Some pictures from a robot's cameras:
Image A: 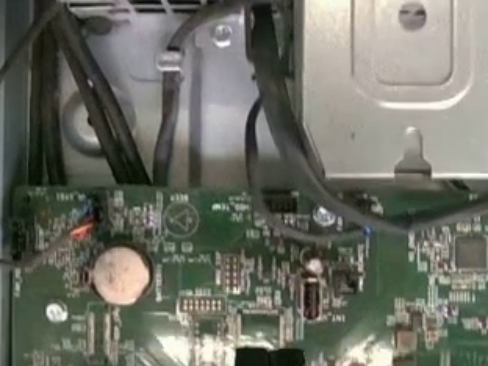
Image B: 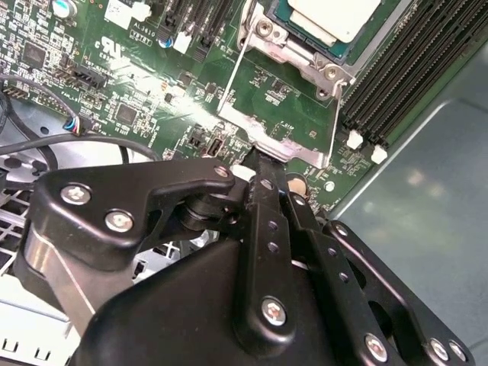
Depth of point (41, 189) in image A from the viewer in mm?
220 mm
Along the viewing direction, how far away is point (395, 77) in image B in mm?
179 mm
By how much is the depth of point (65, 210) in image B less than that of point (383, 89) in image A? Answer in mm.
73 mm
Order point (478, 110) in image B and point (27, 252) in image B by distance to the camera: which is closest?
point (27, 252) in image B
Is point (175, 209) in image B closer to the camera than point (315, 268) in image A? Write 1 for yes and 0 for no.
1
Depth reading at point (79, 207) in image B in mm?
67 mm
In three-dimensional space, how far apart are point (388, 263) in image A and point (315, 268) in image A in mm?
29 mm
